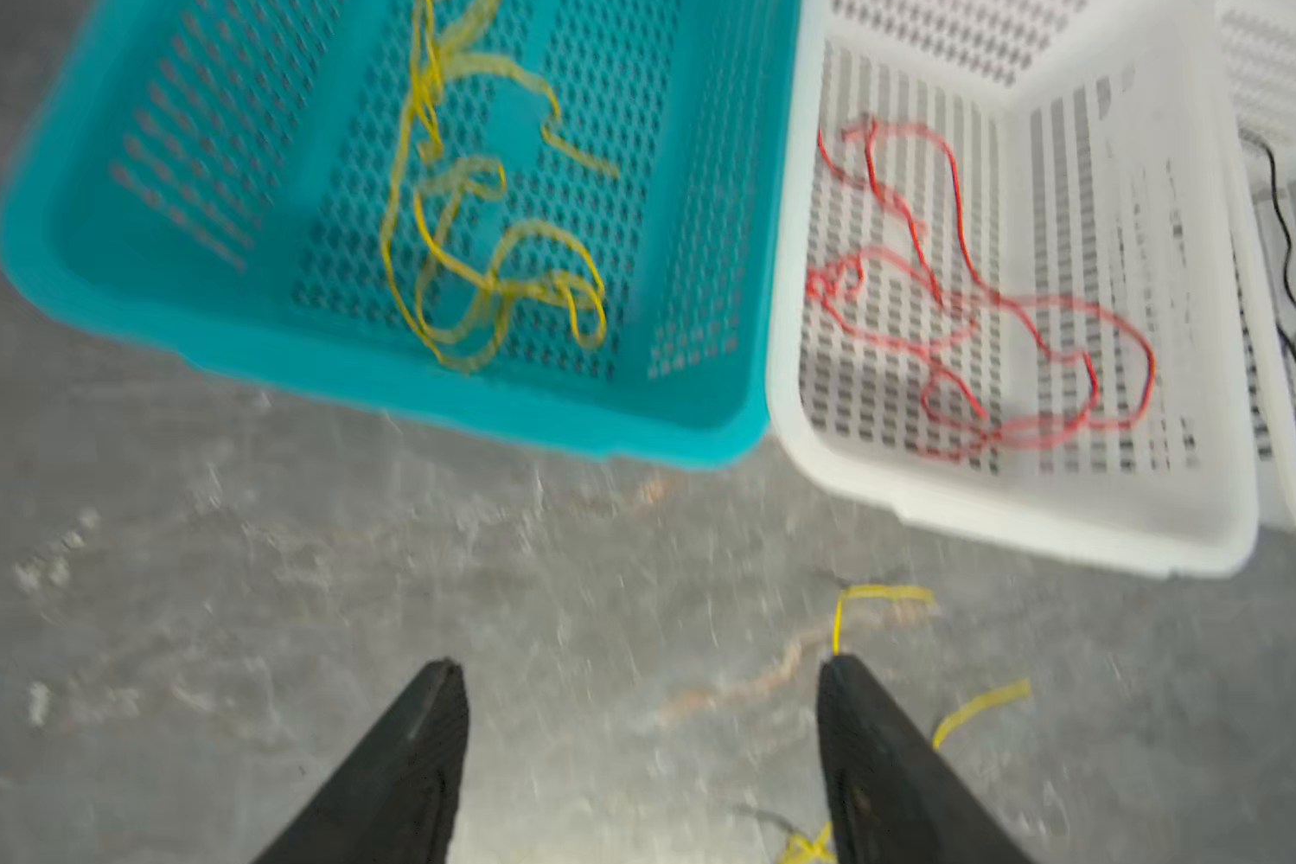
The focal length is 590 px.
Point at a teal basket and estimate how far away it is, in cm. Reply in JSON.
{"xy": [191, 211], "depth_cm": 23.8}
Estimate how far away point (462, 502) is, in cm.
29.1
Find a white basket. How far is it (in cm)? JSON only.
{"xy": [1004, 28], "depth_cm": 39.8}
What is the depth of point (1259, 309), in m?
0.312
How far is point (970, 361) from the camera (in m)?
0.379
